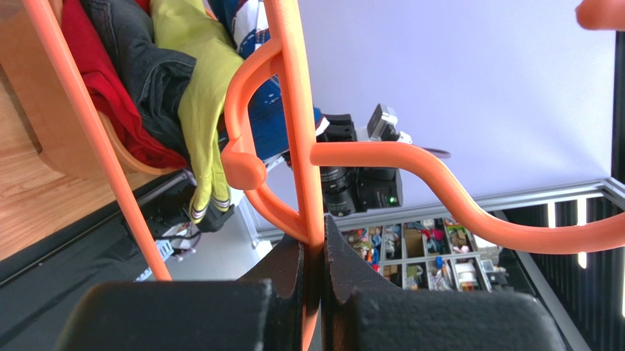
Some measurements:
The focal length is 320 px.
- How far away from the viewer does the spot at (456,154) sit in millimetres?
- Roughly 772 mm.
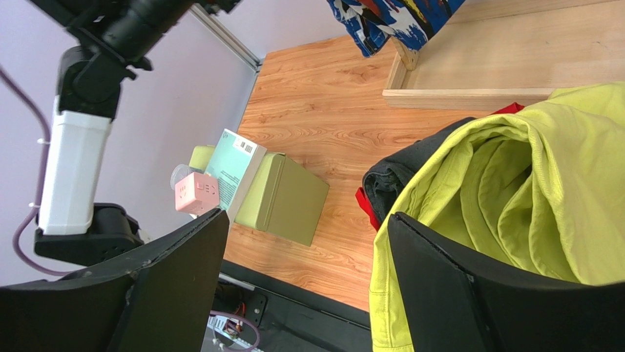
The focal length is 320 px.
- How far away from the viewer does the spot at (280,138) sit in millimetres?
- Roughly 915 mm.
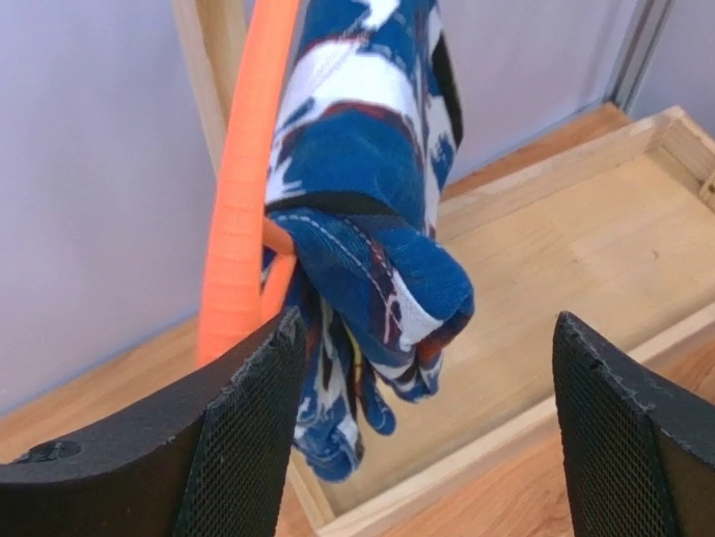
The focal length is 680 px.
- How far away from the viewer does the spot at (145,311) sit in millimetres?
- Roughly 630 mm.
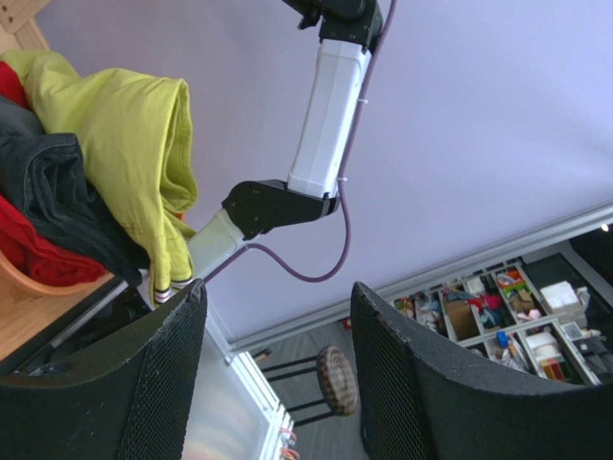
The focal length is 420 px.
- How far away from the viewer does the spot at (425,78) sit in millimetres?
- Roughly 721 mm.
